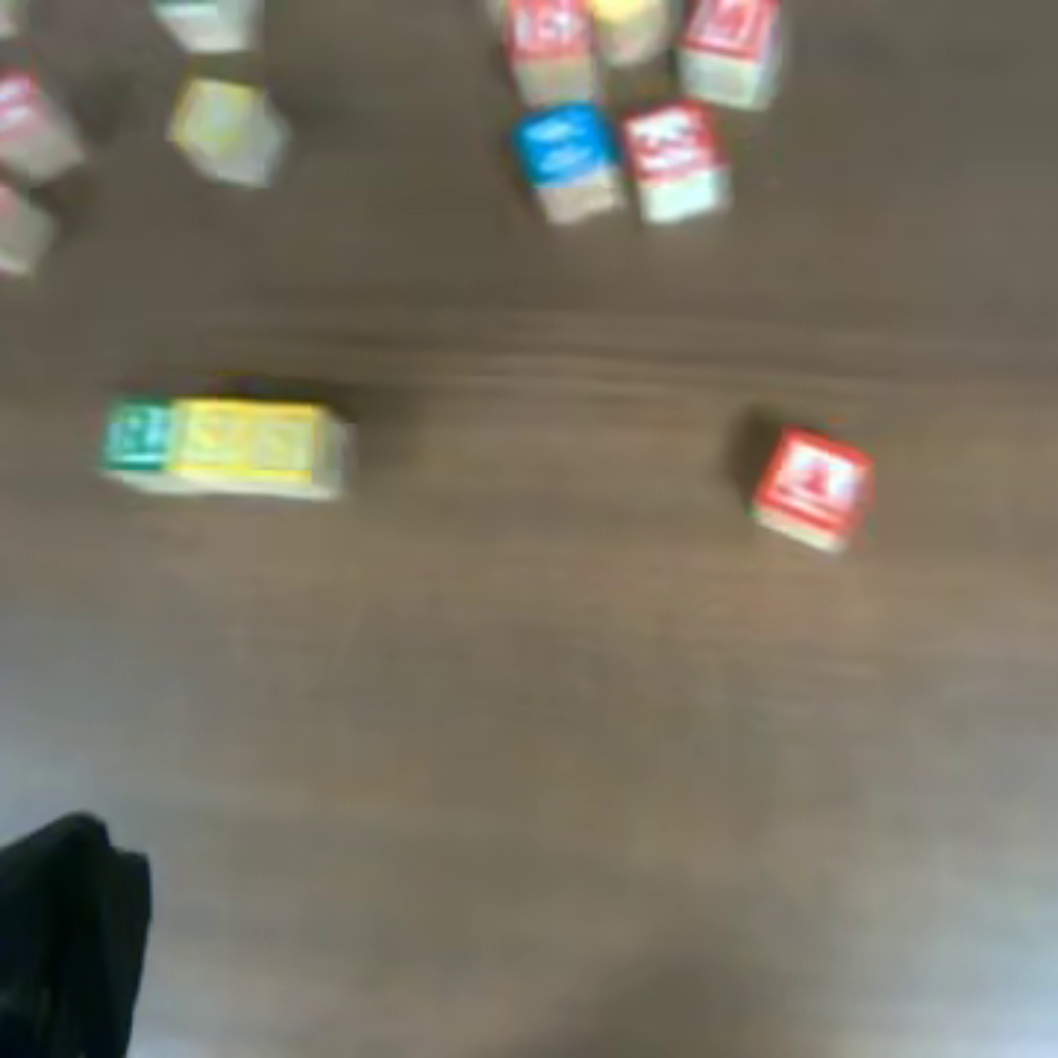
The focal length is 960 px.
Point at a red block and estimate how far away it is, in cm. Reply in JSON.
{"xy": [812, 483], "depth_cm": 33.8}
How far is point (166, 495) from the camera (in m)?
0.417
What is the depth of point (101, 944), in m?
0.087
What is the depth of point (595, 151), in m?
0.382
